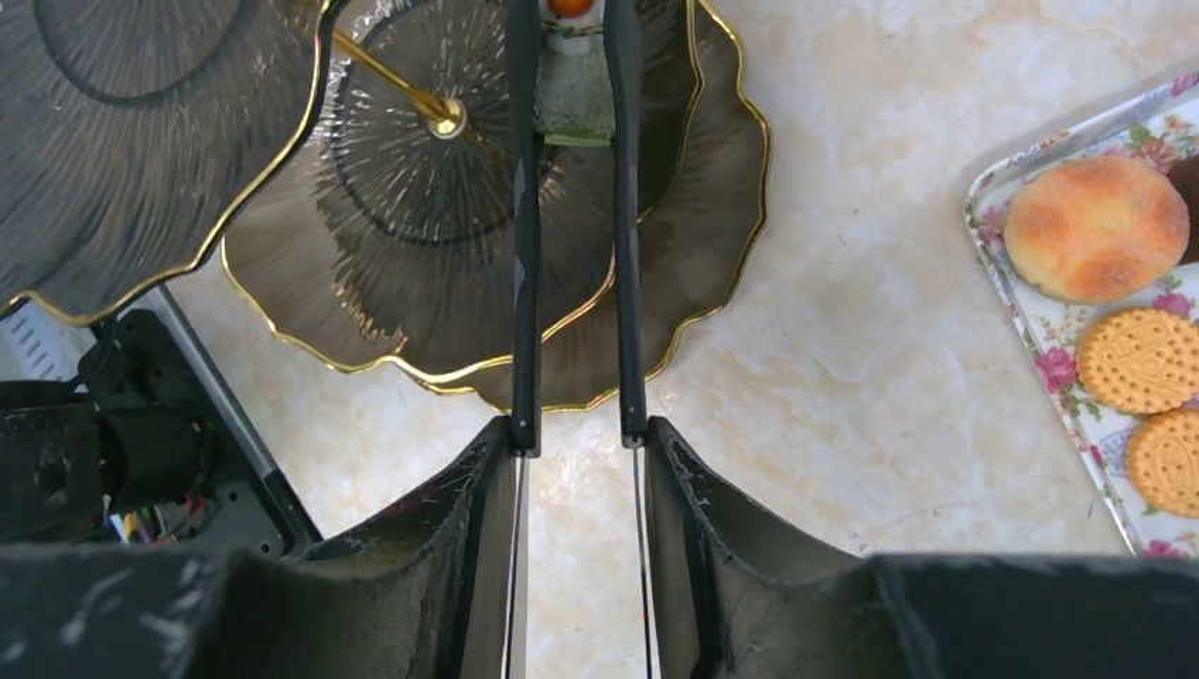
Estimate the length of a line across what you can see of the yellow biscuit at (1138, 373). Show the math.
Actual size ≈ 4.7 cm
Edges: (1138, 309), (1138, 413)
Size in the image = 413 - 309 = 104 px
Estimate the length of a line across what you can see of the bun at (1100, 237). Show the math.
Actual size ≈ 6.3 cm
Edges: (1064, 164), (1129, 294)
Size in the image = √((1129 - 1064)² + (294 - 164)²) = 145 px
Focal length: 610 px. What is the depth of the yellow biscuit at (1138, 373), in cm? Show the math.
Depth = focal length · actual size / size in the image = 610 · 4.7 / 104 = 27.6 cm
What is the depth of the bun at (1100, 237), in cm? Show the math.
Depth = focal length · actual size / size in the image = 610 · 6.3 / 145 = 26.5 cm
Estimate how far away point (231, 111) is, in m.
0.110
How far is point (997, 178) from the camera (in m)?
0.292
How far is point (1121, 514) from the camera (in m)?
0.276
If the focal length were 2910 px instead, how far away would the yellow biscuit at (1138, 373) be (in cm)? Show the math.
Depth = focal length · actual size / size in the image = 2910 · 4.7 / 104 = 131.5 cm
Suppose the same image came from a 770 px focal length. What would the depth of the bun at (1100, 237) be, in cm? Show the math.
Depth = focal length · actual size / size in the image = 770 · 6.3 / 145 = 33.5 cm
